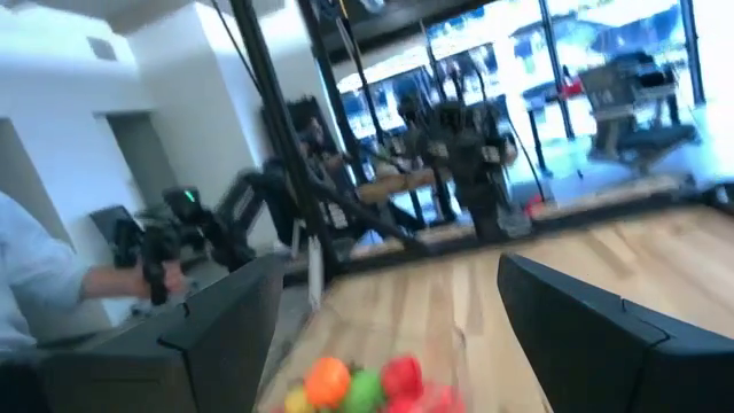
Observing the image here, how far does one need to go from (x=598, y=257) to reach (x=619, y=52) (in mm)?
4664

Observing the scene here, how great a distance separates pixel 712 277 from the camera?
1.571 feet

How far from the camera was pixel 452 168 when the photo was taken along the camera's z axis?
59.4 cm

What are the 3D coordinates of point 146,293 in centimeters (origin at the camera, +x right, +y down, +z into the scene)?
(-44.0, 17.9, 74.7)

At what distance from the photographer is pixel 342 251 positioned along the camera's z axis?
3.213 ft

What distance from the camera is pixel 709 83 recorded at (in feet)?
12.896

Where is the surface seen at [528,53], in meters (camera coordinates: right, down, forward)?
(1.934, -1.785, 4.398)

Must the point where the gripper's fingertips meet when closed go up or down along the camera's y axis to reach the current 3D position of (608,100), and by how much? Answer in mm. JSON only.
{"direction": "up", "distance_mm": 903}

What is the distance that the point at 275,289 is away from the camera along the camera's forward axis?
9.8 centimetres

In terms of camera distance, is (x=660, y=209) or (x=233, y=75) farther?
(x=233, y=75)

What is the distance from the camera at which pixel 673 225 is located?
0.632 meters

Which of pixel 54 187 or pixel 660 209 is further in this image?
pixel 54 187

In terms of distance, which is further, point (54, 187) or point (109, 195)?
point (109, 195)

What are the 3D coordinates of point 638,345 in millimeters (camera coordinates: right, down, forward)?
(45, 23, 61)

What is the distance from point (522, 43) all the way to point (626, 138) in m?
2.081

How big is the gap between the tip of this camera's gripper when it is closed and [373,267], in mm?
750

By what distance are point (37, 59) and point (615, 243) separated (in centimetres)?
420.5

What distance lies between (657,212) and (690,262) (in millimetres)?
207

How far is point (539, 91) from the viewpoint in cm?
443.1

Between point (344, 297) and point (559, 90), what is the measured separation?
14.882 ft

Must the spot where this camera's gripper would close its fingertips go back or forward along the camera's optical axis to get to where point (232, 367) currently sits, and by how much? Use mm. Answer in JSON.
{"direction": "back", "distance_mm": 37}

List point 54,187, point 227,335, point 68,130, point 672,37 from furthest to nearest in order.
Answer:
point 672,37
point 68,130
point 54,187
point 227,335

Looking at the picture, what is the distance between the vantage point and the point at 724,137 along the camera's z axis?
3.362 meters

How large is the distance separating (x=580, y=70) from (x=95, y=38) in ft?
15.379

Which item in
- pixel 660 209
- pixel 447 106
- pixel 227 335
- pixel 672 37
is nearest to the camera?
pixel 227 335

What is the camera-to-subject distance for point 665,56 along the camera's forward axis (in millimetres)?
4038

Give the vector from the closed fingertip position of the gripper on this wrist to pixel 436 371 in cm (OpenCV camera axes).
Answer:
(8.0, 19.2, 36.2)
